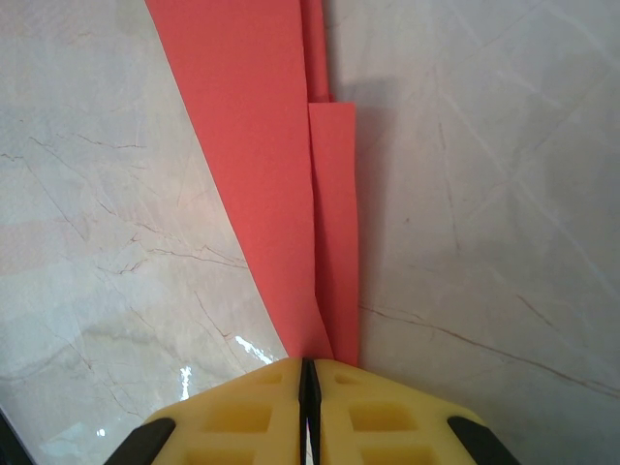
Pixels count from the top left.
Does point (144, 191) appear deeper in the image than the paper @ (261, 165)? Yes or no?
Yes
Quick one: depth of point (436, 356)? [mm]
About 74 mm
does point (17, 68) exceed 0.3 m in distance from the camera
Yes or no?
No
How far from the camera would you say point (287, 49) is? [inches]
About 3.0 in
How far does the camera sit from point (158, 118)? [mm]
About 110 mm
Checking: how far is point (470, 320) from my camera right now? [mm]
About 68 mm
